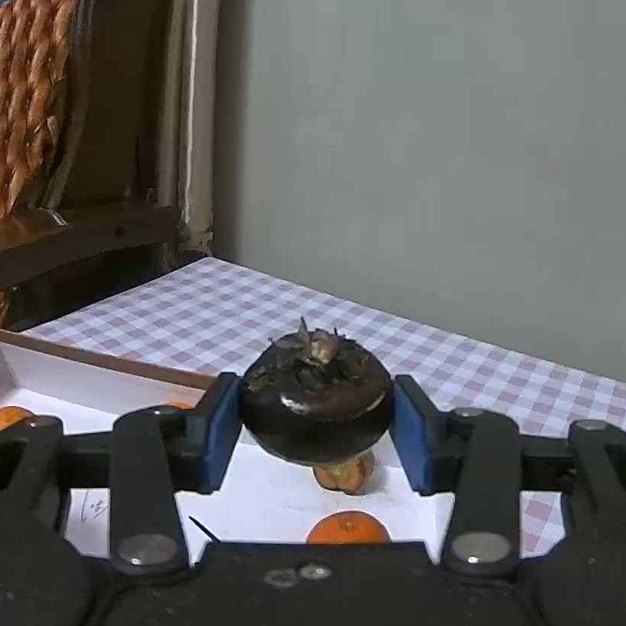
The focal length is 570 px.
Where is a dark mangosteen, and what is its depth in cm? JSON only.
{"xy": [317, 407], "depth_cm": 12.5}
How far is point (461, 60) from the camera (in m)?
0.504
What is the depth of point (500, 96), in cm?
49.1
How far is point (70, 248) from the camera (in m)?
0.527
